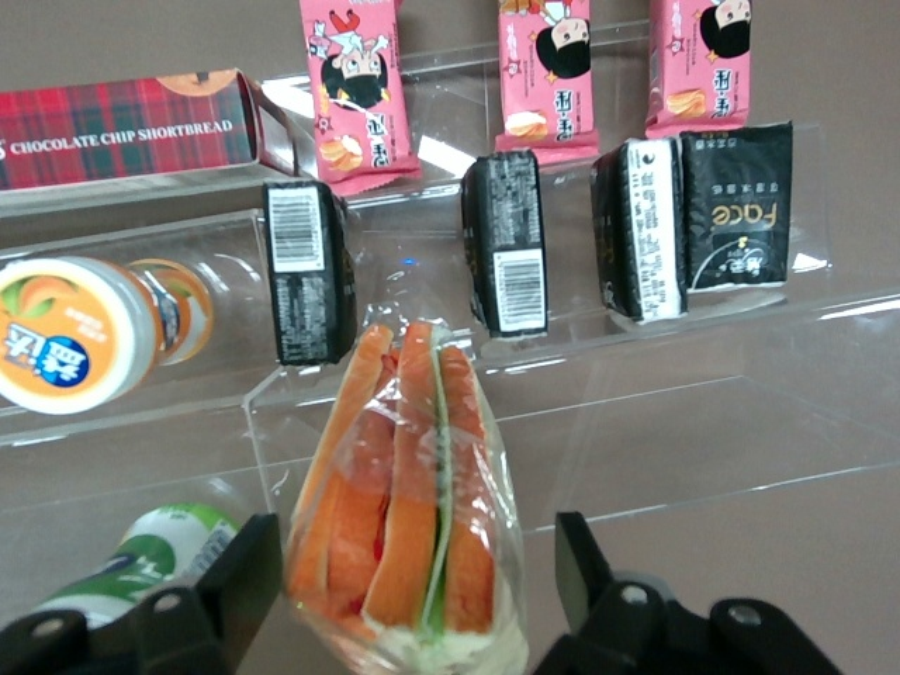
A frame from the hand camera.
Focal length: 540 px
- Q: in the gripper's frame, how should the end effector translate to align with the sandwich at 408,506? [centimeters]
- 0.2 cm left, then 1.3 cm up
